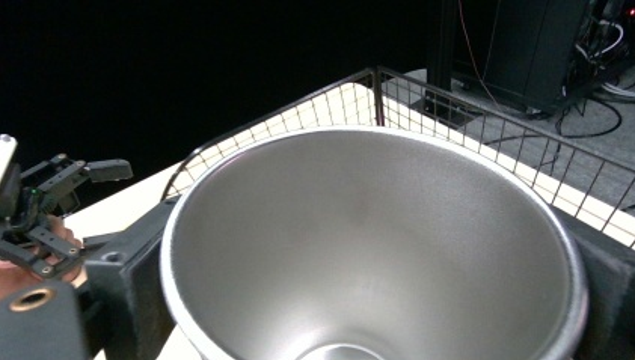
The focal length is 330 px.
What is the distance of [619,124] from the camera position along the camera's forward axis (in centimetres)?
132.4

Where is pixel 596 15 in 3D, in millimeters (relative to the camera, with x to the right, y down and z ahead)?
(1121, -661, 1309)

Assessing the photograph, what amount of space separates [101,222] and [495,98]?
1616 mm

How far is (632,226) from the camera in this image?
29.4cm

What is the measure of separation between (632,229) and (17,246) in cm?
54.2

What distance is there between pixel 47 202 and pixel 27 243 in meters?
0.05

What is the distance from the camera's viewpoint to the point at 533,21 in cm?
125.6

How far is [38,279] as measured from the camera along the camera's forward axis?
1.197 ft

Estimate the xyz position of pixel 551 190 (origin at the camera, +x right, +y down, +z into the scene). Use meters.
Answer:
(0.246, 0.011, 0.342)

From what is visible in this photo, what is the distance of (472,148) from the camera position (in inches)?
15.96

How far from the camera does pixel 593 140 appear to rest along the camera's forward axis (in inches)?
50.44

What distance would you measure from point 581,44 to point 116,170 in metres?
1.63

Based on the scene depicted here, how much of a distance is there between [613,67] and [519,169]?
157.5 cm

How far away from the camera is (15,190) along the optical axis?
28.8cm

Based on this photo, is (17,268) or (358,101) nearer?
(17,268)

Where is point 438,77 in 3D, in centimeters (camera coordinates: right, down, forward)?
(52.0, -44.2, 140.6)

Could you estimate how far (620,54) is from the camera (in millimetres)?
1419

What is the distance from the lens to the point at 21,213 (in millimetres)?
294

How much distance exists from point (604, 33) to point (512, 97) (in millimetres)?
380
